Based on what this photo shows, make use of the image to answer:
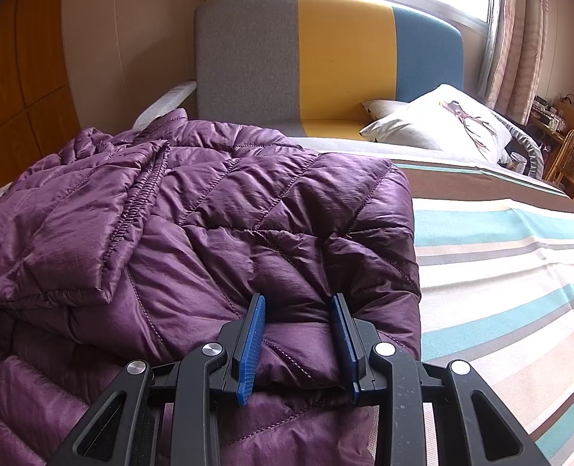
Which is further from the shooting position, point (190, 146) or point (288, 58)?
point (288, 58)

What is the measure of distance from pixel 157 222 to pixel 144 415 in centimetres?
10.4

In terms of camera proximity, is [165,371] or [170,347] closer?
[165,371]

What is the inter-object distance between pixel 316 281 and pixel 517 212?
241mm

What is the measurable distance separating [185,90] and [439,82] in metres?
0.941

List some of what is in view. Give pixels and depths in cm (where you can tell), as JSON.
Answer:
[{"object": "purple quilted jacket", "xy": [224, 219], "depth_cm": 13.4}, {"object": "headboard", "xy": [332, 57], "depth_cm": 71.0}, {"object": "striped bedspread", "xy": [518, 277]}]

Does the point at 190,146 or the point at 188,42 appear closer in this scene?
the point at 190,146

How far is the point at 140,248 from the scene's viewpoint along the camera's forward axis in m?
0.120

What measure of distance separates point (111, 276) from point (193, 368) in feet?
0.228

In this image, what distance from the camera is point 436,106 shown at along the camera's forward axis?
0.516 meters

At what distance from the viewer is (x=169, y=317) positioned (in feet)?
0.328

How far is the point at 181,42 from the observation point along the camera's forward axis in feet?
2.796

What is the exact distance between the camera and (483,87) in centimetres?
88.6

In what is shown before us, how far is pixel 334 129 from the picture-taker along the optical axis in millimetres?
769

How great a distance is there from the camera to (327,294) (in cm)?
11.4

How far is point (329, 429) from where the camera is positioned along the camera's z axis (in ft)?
0.266

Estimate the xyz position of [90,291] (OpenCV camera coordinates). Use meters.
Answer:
(-0.092, 0.026, 0.091)

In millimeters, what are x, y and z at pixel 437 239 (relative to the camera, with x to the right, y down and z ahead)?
(110, 4, 163)
